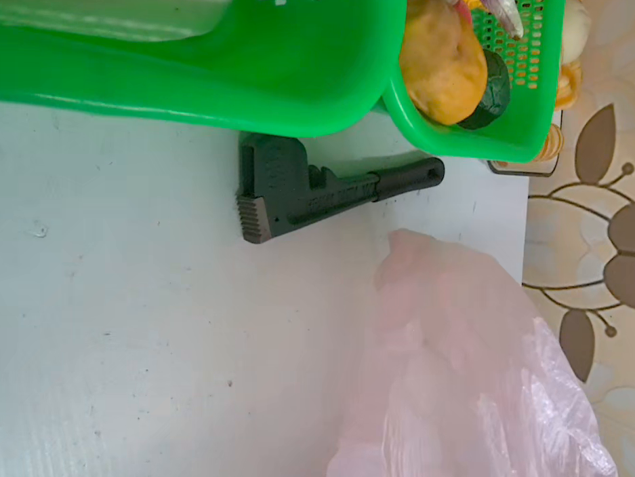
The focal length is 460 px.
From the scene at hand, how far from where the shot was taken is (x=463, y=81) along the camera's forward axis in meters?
0.26

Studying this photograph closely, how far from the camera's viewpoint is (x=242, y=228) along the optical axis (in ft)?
0.99

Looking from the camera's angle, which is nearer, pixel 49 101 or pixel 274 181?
pixel 49 101

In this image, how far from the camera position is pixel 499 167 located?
520 millimetres

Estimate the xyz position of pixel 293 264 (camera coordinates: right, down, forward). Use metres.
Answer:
(-0.013, 0.018, 0.334)

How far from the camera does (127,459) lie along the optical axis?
0.27 meters

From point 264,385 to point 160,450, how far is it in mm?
71

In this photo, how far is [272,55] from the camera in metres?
0.24

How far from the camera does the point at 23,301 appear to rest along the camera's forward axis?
23.6cm

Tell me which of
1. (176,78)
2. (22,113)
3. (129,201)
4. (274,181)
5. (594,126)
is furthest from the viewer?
(594,126)

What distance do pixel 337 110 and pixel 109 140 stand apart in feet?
0.38

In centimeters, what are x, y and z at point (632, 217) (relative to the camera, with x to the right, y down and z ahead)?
(45.9, -3.0, 57.6)

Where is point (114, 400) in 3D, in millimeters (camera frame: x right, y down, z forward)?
(-100, 79, 265)

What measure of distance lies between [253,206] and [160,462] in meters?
0.15

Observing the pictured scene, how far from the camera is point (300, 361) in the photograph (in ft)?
1.14

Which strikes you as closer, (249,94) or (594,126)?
(249,94)

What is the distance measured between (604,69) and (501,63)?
1.124 ft

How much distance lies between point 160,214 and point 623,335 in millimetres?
647

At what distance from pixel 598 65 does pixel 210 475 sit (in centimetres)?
68.0

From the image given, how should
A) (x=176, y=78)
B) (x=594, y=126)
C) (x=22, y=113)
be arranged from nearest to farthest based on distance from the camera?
(x=176, y=78) → (x=22, y=113) → (x=594, y=126)

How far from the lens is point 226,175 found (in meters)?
0.29

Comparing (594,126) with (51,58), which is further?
(594,126)

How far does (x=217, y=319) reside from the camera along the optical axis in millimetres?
299
